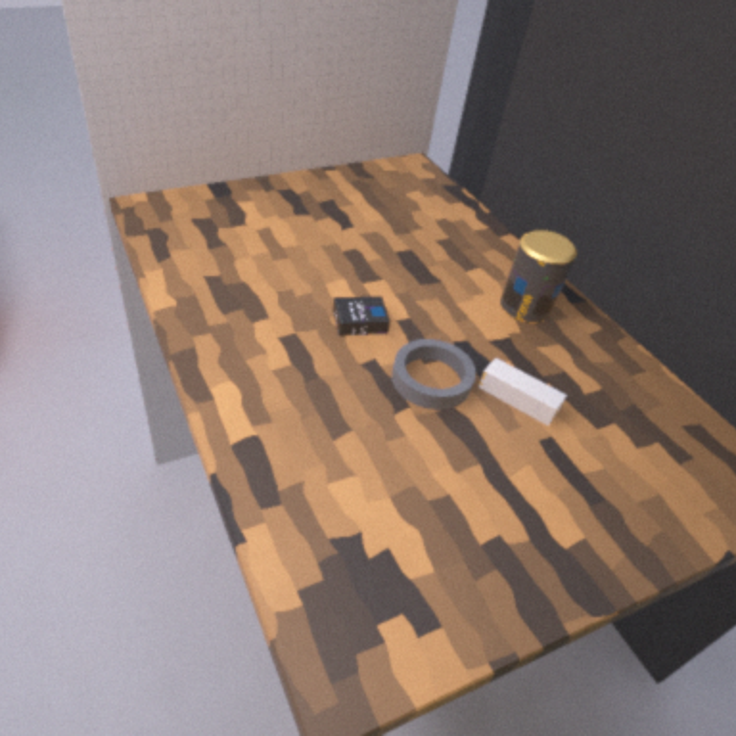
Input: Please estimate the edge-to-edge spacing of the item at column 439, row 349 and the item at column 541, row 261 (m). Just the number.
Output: 0.134
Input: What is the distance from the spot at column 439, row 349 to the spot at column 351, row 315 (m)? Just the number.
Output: 0.125
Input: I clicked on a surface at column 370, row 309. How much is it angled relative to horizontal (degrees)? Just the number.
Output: 0
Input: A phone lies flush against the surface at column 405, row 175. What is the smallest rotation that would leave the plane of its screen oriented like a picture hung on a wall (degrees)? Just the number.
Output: 90
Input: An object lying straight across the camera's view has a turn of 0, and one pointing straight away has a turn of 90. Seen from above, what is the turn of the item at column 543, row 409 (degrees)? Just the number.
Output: 36
